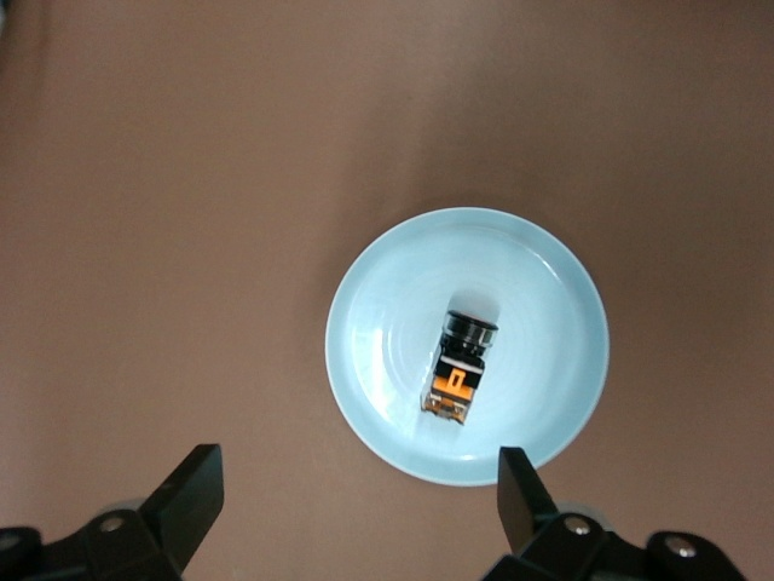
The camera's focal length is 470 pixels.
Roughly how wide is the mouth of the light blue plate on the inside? ~170 mm.
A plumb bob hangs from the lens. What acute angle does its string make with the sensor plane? ~84 deg.
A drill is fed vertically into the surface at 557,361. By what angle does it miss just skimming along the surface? ~86 deg.
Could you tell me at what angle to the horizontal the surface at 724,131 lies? ~0 deg.
